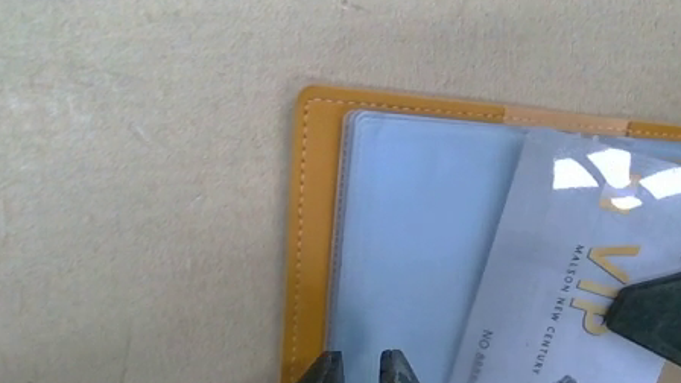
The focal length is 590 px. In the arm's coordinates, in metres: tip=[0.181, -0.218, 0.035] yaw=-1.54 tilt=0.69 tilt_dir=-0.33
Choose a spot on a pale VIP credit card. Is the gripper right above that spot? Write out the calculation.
Pale VIP credit card: pixel (601, 218)
Where the gripper would land: (346, 343)
Offset right in the picture ≈ 0.075 m
Offset up in the picture ≈ 0.033 m
Picture right, in the arm's axes = (cos(yaw), sin(yaw)) = (cos(-1.54), sin(-1.54)) = (0.031, -1.000)
Picture up, in the arm's axes = (-sin(yaw), cos(yaw)) = (1.000, 0.031)
Move = offset right · picture right + offset up · picture up = 0.075 · (0.031, -1.000) + 0.033 · (1.000, 0.031) = (0.035, -0.074) m
Target = tip + move = (0.181, -0.218) + (0.035, -0.074) = (0.216, -0.292) m
Length of the move = √(0.035² + (-0.074)²) = 0.082 m
Lined up (within 0.02 m)? 0.082 ≥ 0.02, so no
